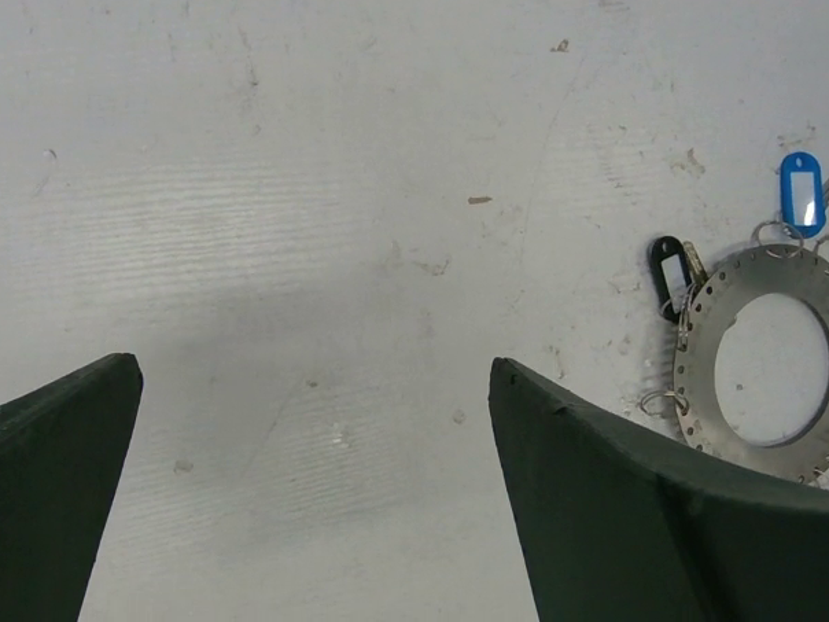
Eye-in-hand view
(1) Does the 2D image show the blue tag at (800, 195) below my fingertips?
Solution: no
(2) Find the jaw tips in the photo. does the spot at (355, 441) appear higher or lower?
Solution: lower
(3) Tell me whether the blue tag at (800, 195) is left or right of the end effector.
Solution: right
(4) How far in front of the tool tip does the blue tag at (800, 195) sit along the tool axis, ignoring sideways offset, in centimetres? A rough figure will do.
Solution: ~18 cm
